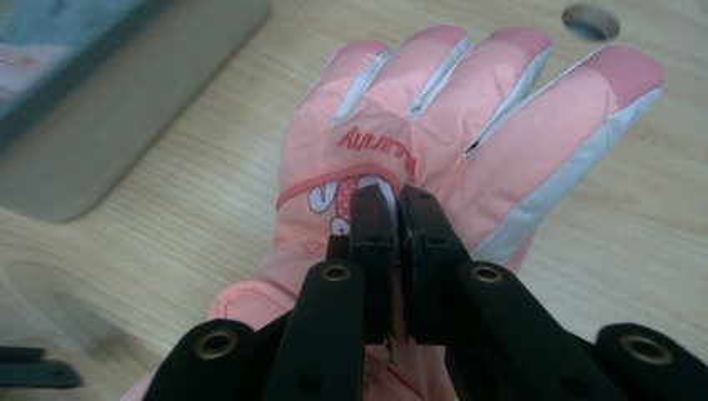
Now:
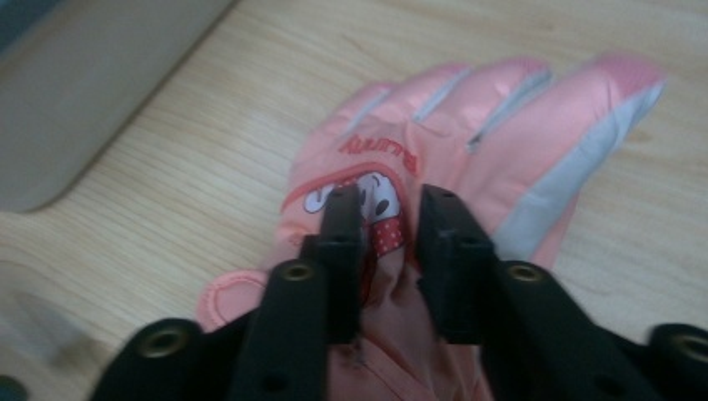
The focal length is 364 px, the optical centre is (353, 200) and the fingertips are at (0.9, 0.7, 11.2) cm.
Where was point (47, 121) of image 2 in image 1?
[90, 144]
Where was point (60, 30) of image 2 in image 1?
[111, 71]
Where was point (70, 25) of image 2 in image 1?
[119, 66]
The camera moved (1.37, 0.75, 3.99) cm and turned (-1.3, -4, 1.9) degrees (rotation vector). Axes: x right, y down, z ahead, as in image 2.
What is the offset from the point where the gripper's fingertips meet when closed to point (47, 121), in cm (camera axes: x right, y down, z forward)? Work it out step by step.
In image 1: (90, 144)
Lens distortion: small
Corrected for the turn = (90, 144) rotated by (1.3, 4, -1.9) degrees = (124, 146)
Shift in x = 124 - 47 = 77 px
Pixels from centre = 124 - 353 = -229 px
Depth = (focal length · move right - pixels from centre · move ahead) / shift = (364 · 1.37 - (-229) · 3.99) / 77 = (498.68 - (-913.71)) / 77 = 1412.39 / 77 = 18.3 cm
Right of the camera = (x - centre x) · depth / focal length = (47 - 353) · 18.3 / 364 = -15.4 cm
Down from the camera = (y - centre y) · depth / focal length = (121 - 200) · 18.3 / 364 = -4.0 cm
From the fingertips = (right, down, depth) - fingertips = (-15.4, -4.0, 18.3) - (0.9, 0.7, 11.2) = (-16.3, -4.7, 7.1) cm
Between the fingers? no
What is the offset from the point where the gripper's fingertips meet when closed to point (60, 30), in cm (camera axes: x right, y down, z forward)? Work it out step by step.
In image 1: (111, 71)
Lens distortion: small
Corrected for the turn = (111, 71) rotated by (1.3, 4, -1.9) degrees = (140, 75)
Shift in x = 140 - 60 = 80 px
Pixels from centre = 140 - 353 = -213 px
Depth = (focal length · move right - pixels from centre · move ahead) / shift = (364 · 1.37 - (-213) · 3.99) / 80 = (498.68 - (-849.87)) / 80 = 1348.55 / 80 = 16.9 cm
Right of the camera = (x - centre x) · depth / focal length = (60 - 353) · 16.9 / 364 = -13.6 cm
Down from the camera = (y - centre y) · depth / focal length = (30 - 200) · 16.9 / 364 = -7.9 cm
From the fingertips = (right, down, depth) - fingertips = (-13.6, -7.9, 16.9) - (0.9, 0.7, 11.2) = (-14.5, -8.6, 5.7) cm
Between the fingers? no
